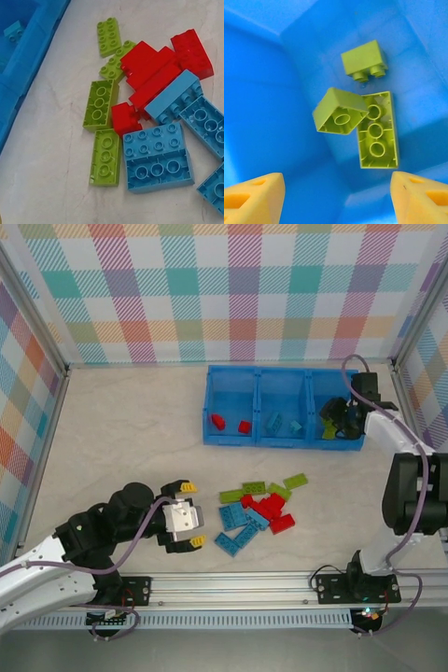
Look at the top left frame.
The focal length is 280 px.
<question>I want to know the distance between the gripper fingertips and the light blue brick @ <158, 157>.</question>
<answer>approx. 0.183 meters</answer>
